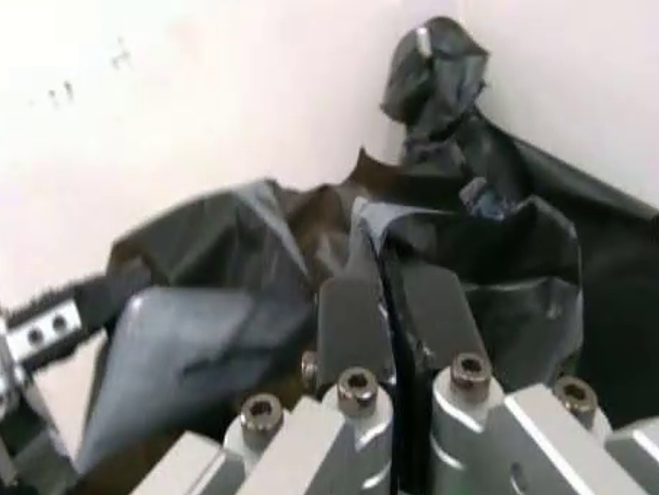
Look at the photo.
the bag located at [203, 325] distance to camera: 19.5 centimetres
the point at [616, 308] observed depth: 36.0 centimetres
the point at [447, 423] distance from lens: 8.8 centimetres
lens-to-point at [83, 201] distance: 60.7 centimetres
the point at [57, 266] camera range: 67.6 centimetres
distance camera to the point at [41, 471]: 128.7 centimetres
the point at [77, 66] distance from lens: 53.7 centimetres
